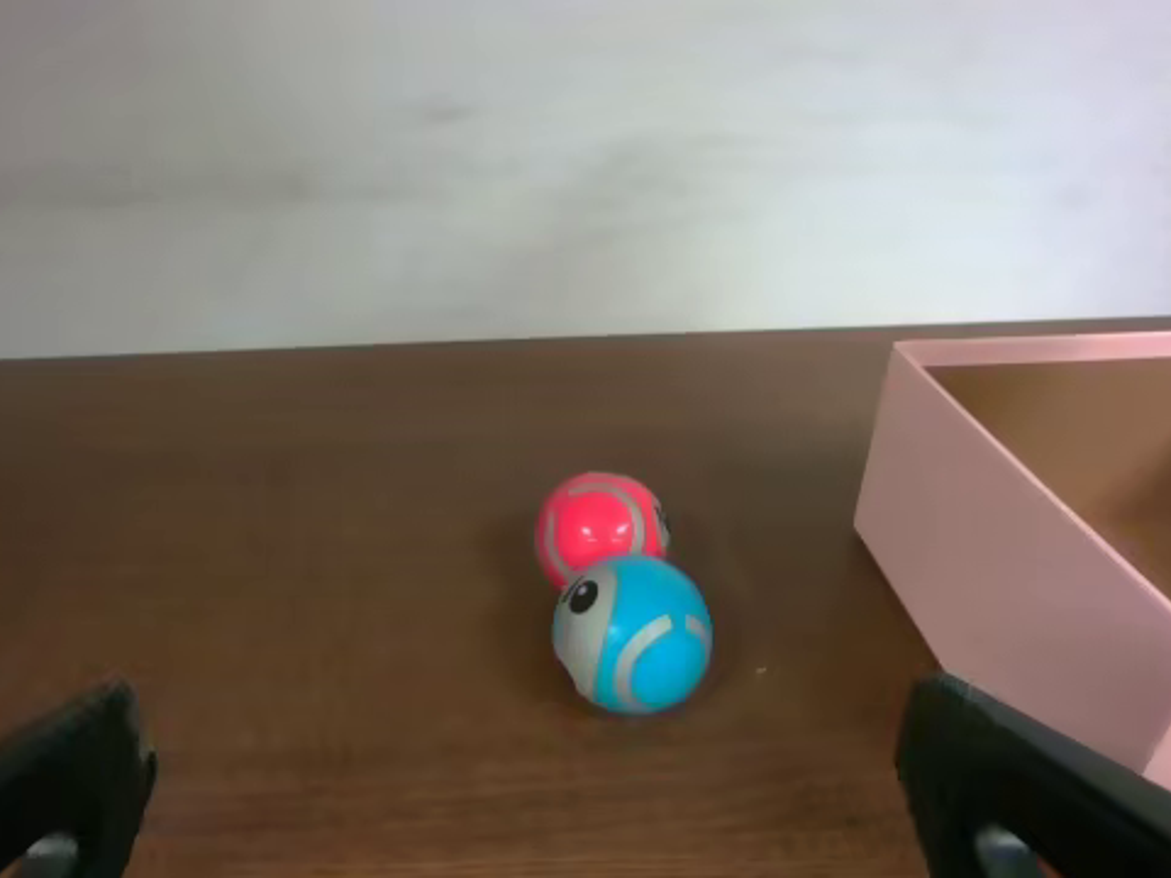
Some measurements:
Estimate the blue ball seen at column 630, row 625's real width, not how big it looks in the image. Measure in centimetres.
5.6 centimeters.
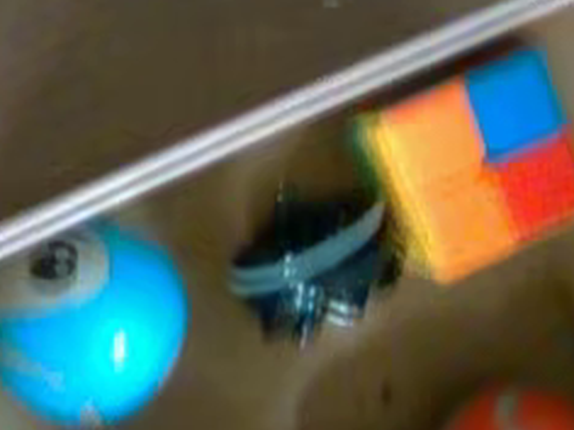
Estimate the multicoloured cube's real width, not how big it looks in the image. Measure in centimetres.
5.5 centimeters.
